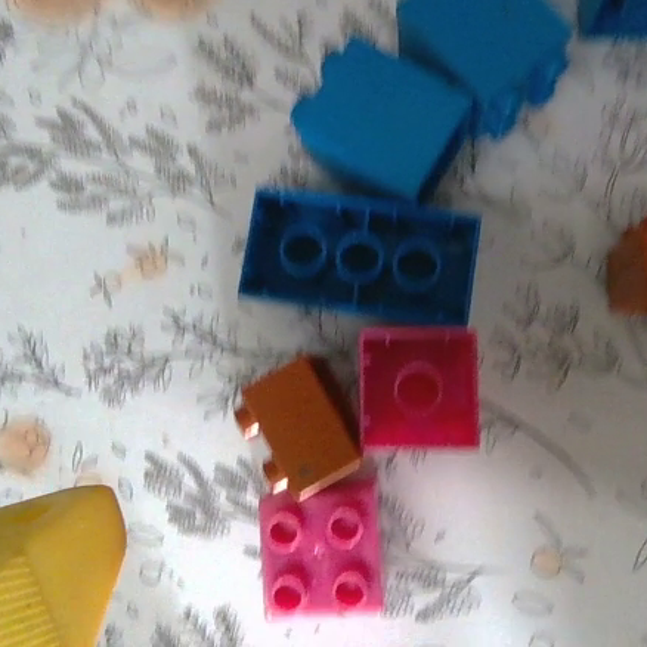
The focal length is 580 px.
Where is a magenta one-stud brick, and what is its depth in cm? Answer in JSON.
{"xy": [418, 386], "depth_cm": 15.4}
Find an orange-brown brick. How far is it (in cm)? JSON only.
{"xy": [299, 423], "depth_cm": 14.5}
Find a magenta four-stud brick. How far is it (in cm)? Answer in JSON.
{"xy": [322, 551], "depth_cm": 15.2}
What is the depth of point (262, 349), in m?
0.18
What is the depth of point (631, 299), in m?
0.16
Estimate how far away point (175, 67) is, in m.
0.19
